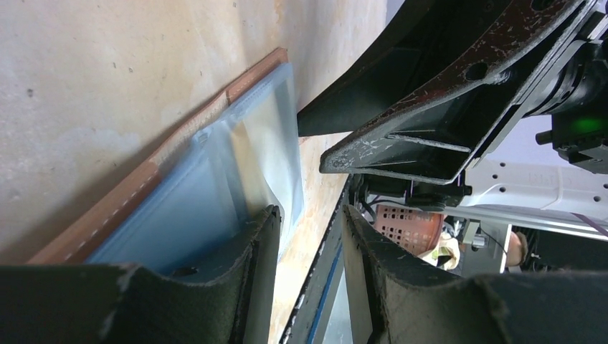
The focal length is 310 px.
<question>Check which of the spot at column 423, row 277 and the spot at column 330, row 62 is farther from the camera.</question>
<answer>The spot at column 330, row 62.</answer>
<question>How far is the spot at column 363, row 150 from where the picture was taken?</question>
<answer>6.0 in.</answer>
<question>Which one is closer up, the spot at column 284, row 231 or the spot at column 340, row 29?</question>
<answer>The spot at column 284, row 231.</answer>
